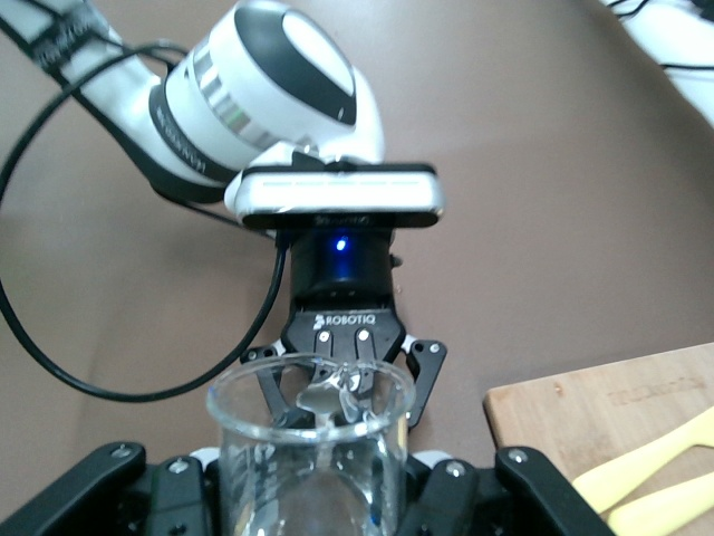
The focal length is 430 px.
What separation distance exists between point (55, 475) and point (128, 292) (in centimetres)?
17.4

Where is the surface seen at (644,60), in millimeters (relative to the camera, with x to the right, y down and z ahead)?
(367, -270, 551)

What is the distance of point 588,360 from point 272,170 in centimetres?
28.4

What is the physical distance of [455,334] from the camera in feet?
1.23

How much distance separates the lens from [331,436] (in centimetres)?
11.4

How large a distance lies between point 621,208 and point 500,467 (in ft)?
1.32

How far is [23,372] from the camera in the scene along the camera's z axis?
0.41 metres

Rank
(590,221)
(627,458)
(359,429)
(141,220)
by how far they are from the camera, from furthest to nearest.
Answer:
(141,220) → (590,221) → (627,458) → (359,429)

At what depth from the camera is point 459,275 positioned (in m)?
0.41

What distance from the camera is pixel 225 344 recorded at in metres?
0.40

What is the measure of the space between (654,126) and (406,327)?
37.5 centimetres

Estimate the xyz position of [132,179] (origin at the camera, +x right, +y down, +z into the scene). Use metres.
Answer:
(-0.290, -0.115, 0.546)

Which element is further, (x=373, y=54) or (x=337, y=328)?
(x=373, y=54)

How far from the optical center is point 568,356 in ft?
1.15

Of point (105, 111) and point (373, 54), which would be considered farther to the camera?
point (373, 54)

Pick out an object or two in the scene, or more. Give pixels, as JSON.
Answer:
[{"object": "clear glass beaker", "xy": [310, 442]}]

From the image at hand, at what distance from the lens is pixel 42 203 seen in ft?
1.78

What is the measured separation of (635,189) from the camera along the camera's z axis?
0.44 metres
